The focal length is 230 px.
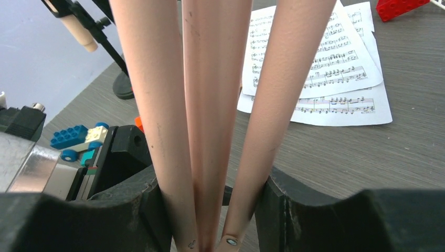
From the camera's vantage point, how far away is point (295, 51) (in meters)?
0.060

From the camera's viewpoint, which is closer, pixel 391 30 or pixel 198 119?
pixel 198 119

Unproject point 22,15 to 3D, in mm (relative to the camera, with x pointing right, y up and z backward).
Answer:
(-459, 264, -524)

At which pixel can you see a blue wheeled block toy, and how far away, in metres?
(79, 139), 0.420 metres

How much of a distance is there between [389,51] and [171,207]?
42.4cm

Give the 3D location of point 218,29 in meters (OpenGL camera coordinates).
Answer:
(0.000, 0.028, -0.065)

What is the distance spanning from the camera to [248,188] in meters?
0.101

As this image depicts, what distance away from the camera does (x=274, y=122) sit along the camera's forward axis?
0.076 metres

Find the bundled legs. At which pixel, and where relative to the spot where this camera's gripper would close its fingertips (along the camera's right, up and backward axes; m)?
(210, 105), offset (0.000, 0.026, 0.068)

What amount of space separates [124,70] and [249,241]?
454 millimetres

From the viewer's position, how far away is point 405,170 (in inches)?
10.11

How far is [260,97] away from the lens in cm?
7.3

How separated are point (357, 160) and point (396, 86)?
135 millimetres

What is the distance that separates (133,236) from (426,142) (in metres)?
0.337

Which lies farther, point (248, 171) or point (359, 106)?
point (359, 106)

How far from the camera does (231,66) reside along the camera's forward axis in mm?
74

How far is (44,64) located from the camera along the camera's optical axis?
0.587m

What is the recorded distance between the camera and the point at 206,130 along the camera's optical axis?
8.8cm

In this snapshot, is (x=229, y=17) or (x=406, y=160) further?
(x=406, y=160)
